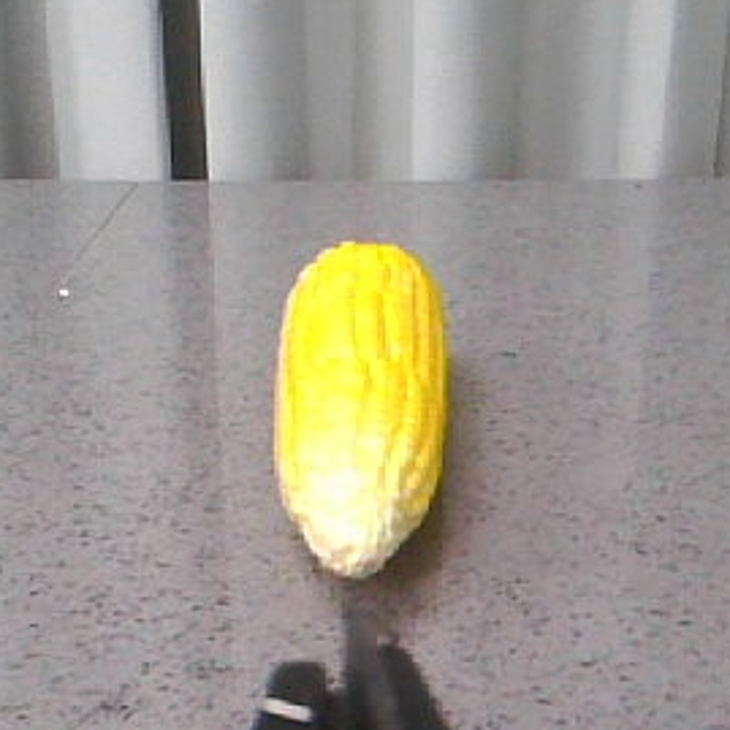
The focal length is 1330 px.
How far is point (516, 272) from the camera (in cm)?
57.8
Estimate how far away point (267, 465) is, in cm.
39.8
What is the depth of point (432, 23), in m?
0.702
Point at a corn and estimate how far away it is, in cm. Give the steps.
Location: (362, 389)
Endpoints: (275, 409), (446, 409)
Size in pixels = 446 - 275 = 171 px
Physical size: about 4.6 cm
Distance = focal length * physical size / size in pixels = 1330 * 4.6 / 171 = 35.8 cm
